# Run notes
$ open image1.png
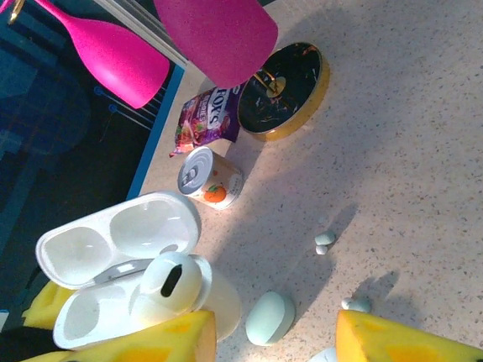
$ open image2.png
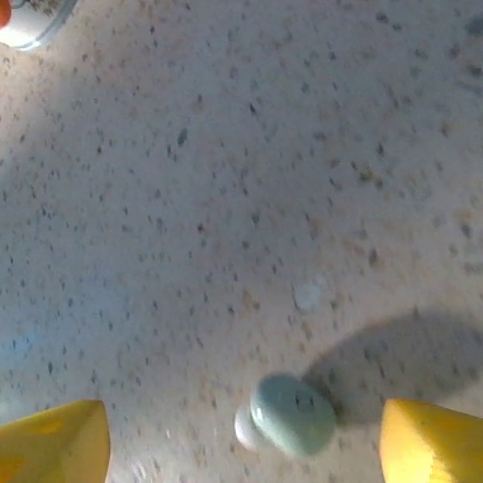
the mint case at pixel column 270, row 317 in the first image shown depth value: 0.34 m
